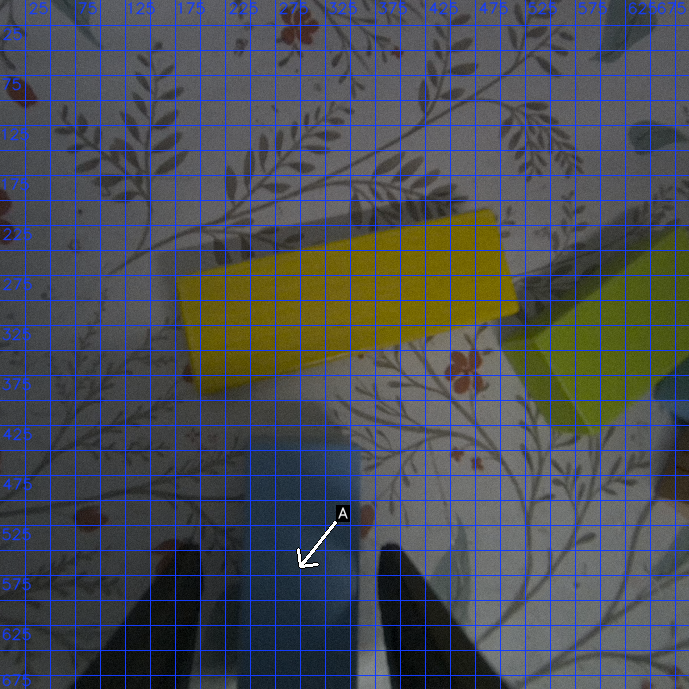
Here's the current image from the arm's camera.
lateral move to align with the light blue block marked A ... 0.3 cm to the right.
